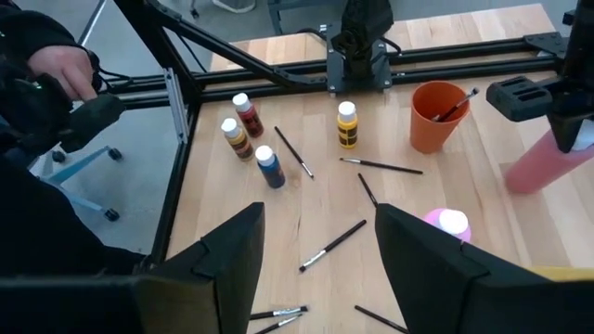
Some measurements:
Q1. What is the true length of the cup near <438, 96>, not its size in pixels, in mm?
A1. Around 113 mm long.

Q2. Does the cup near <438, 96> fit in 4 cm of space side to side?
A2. Nope.

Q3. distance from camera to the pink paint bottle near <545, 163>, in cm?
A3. I'd estimate 36.8 cm.

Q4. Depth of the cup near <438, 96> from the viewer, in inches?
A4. 18.8 in.

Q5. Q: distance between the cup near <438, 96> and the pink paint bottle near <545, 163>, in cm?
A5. Somewhere around 17.3 cm.

